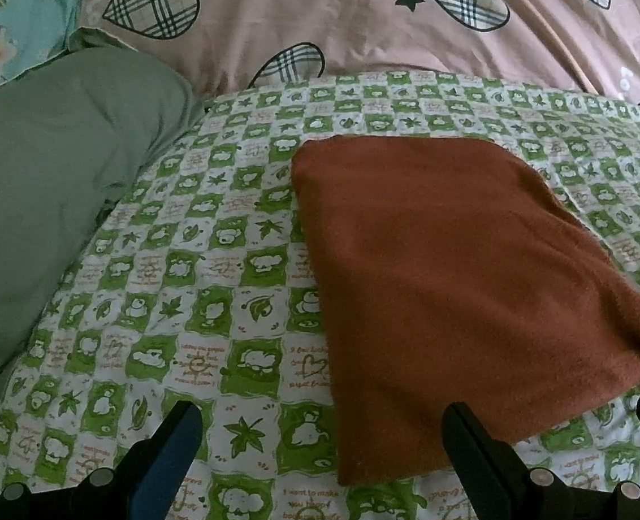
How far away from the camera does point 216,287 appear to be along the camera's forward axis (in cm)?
28.0

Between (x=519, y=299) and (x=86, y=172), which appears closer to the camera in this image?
(x=519, y=299)

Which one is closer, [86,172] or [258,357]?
[258,357]

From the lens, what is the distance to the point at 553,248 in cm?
21.8

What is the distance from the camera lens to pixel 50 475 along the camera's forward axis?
164mm

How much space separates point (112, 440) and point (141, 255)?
19.2cm

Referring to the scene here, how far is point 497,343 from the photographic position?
173mm

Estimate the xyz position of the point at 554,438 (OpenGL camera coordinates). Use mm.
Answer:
(146, -103, -157)

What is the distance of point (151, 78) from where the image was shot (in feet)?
1.53

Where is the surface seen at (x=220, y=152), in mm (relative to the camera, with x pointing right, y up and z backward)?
(-129, 144, -435)

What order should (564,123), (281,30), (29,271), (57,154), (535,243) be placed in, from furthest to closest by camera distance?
(281,30), (564,123), (57,154), (29,271), (535,243)

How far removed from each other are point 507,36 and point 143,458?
2.279 feet

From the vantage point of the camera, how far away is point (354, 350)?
0.18m

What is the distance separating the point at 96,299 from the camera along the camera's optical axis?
29.5 cm

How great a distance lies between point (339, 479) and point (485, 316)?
4.78 inches

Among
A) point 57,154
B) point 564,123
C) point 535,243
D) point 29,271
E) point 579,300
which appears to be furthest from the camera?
point 564,123

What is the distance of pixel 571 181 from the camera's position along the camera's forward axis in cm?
35.5

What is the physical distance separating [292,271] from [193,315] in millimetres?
88

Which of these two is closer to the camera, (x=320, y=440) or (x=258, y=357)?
(x=320, y=440)

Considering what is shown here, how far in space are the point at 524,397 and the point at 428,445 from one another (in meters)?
0.06

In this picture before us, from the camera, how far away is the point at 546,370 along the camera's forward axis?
0.16 meters

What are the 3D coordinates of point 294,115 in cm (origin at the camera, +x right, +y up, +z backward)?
(-3.5, 20.7, -46.9)

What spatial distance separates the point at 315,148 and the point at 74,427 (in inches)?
13.42
